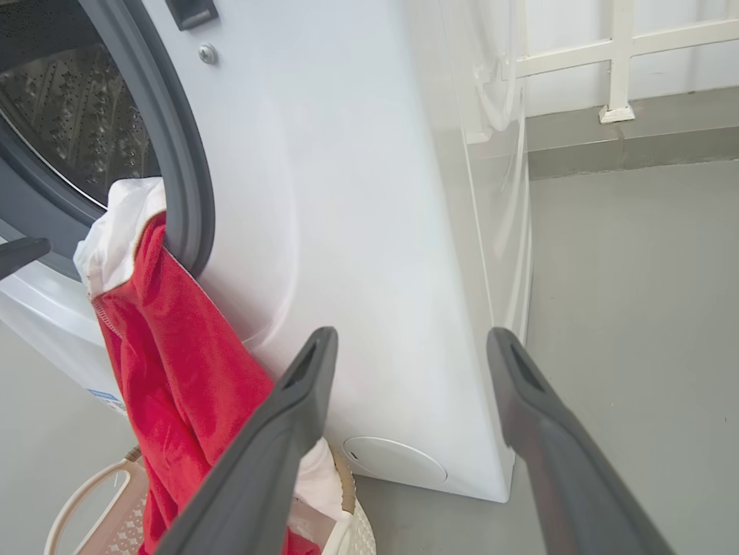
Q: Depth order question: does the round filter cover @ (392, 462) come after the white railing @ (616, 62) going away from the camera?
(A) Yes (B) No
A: (B) No
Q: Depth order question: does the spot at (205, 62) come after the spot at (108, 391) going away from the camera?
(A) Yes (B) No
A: (B) No
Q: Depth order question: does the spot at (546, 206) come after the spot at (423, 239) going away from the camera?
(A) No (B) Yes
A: (B) Yes
